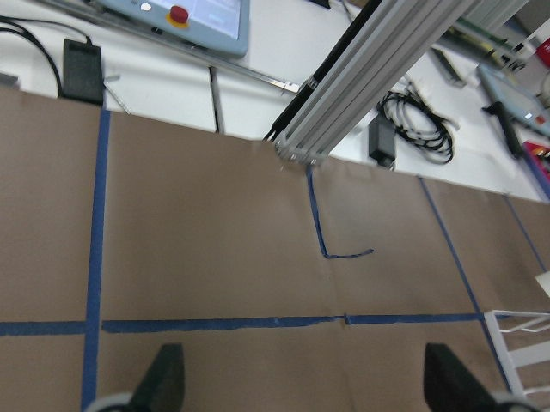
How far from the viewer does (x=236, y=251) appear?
1.353ft

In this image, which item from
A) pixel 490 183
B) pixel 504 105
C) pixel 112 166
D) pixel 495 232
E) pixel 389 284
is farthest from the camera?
pixel 504 105

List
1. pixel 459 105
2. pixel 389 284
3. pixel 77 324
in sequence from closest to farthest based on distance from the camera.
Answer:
pixel 77 324 < pixel 389 284 < pixel 459 105

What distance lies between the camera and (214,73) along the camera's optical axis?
0.661 meters

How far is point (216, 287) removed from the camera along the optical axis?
0.380 m

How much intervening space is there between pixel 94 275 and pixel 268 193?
0.701ft

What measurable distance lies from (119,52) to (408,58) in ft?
1.337

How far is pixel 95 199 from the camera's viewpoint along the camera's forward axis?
367 millimetres

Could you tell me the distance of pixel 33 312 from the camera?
29.9 cm

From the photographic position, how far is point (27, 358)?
0.282 m

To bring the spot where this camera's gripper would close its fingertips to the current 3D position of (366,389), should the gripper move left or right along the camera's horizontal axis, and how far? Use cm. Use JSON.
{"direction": "right", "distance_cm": 7.8}

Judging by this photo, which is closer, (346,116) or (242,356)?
(242,356)

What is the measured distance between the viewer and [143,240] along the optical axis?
36.9 cm

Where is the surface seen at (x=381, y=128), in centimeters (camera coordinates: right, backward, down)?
(20.4, -77.7, -15.5)

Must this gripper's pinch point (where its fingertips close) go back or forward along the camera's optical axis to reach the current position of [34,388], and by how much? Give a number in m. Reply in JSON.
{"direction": "forward", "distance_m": 0.115}

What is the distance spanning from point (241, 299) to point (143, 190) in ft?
0.477

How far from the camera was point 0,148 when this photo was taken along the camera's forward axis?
0.349 meters

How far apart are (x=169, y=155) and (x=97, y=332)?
198mm

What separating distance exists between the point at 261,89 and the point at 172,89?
0.569 ft

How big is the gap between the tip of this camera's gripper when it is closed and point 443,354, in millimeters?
51

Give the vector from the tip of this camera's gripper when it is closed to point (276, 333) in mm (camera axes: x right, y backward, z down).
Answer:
(-13, -226, 65)

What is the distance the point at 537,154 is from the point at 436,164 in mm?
450

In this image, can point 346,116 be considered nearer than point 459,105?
Yes

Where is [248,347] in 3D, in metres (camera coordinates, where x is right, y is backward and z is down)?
(-0.026, -0.366, 0.128)

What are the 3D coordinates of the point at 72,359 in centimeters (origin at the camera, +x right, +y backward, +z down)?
(-15.2, -29.5, 11.3)

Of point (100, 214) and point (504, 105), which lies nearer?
point (100, 214)

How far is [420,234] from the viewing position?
57.8 cm
